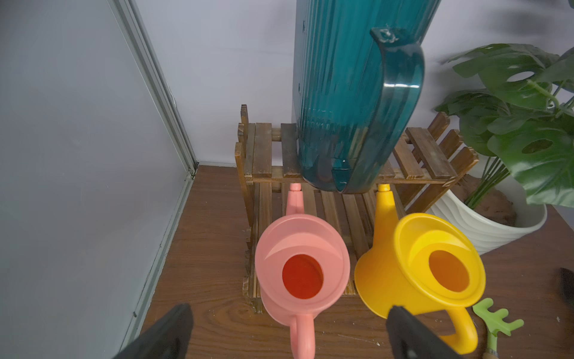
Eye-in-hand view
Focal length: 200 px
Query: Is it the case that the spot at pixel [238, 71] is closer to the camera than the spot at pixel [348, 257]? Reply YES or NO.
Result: NO
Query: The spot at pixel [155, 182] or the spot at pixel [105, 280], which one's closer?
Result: spot at pixel [105, 280]
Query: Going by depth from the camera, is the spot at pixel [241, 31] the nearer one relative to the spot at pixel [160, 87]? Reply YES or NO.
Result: YES
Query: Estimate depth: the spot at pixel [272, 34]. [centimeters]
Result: 38.7
